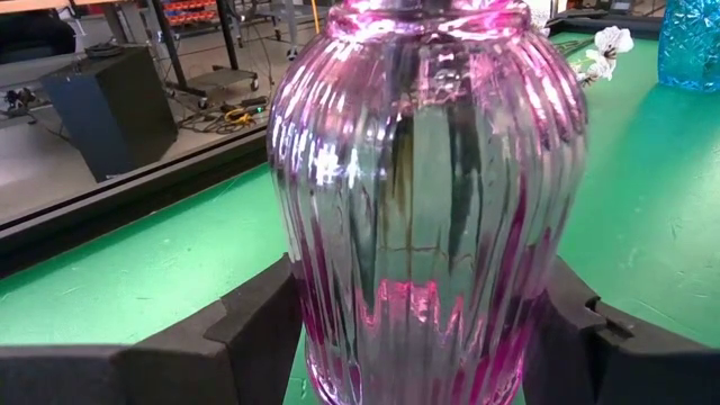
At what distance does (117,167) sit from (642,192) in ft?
7.186

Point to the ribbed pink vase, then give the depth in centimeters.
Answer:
[422,191], 5.6 centimeters

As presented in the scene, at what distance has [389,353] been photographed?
0.071 meters

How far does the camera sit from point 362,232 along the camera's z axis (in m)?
0.060

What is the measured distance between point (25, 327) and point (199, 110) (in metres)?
2.658

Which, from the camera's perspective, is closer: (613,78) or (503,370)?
(503,370)

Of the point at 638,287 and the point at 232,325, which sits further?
the point at 638,287

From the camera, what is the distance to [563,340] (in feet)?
0.228

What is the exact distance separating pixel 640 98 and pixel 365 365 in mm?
316

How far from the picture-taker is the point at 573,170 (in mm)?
62

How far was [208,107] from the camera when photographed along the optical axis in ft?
8.336

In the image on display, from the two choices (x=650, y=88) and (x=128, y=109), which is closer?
(x=650, y=88)

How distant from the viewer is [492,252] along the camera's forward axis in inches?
2.40

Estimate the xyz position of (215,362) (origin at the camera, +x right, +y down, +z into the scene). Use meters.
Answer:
(-0.022, 0.024, 0.055)

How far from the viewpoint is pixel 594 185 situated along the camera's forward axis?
0.625ft

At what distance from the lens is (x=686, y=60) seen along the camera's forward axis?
1.001ft

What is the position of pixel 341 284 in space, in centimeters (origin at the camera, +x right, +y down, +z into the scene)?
(-0.4, 1.4, 6.8)
